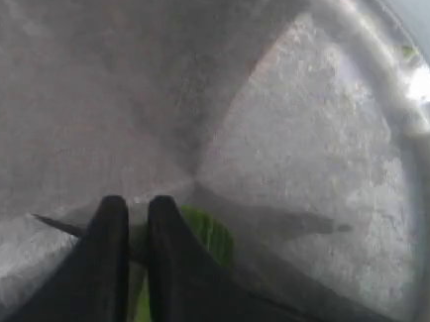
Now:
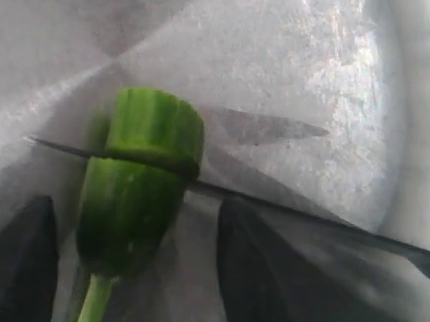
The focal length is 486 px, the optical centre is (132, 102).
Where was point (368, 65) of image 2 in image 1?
[396, 187]
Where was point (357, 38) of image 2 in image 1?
[386, 163]
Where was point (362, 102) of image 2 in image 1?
[392, 218]
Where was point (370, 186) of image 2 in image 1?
[401, 290]
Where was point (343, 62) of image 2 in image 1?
[375, 184]
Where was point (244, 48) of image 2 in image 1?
[294, 170]
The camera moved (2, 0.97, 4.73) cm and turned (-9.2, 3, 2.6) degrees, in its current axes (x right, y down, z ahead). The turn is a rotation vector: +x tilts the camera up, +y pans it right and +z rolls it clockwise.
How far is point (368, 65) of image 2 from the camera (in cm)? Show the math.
Match in image 1: (396, 187)
Lens distortion: small
With the camera's turn undone = (396, 187) rotated by (9.2, -3, -2.6) degrees = (362, 96)
Parallax in y = 96 - 65 = 31 px
Pixels from centre = 96 - 102 = -6 px
Depth = (focal length * move down - pixels from centre * move ahead) / parallax = (486 * 0.97 - (-6) * 4.73) / 31 = (471.42 - (-28.38)) / 31 = 499.8 / 31 = 16.1 cm
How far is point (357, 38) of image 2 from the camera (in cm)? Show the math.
Match in image 1: (386, 163)
Lens distortion: small
With the camera's turn undone = (386, 163) rotated by (9.2, -3, -2.6) degrees = (354, 73)
Parallax in y = 73 - 38 = 35 px
Pixels from centre = 73 - 102 = -29 px
Depth = (focal length * move down - pixels from centre * move ahead) / parallax = (486 * 0.97 - (-29) * 4.73) / 35 = (471.42 - (-137.17)) / 35 = 608.59 / 35 = 17.4 cm
